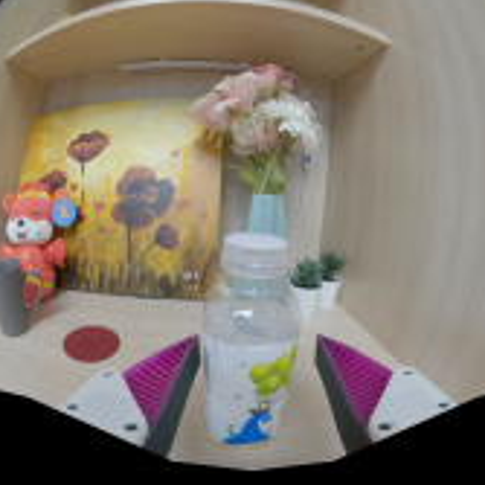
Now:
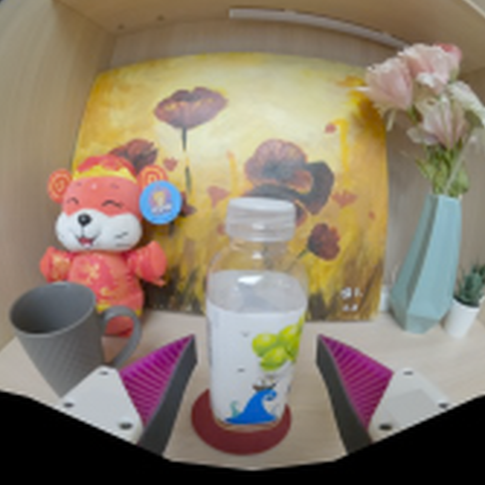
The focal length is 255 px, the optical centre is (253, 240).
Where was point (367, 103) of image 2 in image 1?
[206, 129]
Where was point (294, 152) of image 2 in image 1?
[148, 173]
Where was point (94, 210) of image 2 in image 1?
[26, 217]
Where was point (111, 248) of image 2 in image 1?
[34, 241]
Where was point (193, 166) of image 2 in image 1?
[86, 188]
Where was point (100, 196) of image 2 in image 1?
[30, 208]
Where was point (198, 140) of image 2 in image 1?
[91, 170]
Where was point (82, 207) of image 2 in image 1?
[20, 215]
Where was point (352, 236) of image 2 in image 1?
[189, 232]
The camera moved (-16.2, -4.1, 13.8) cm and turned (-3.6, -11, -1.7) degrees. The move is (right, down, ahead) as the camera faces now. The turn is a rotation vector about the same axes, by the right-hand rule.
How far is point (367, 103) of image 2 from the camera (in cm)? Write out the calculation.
Same point in image 1: (206, 129)
Lens distortion: too large to triangulate
Depth by eye ≈ 31.3 cm
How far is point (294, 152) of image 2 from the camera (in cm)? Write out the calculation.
Same point in image 1: (148, 173)
Lens distortion: too large to triangulate
Depth by eye ≈ 32.2 cm
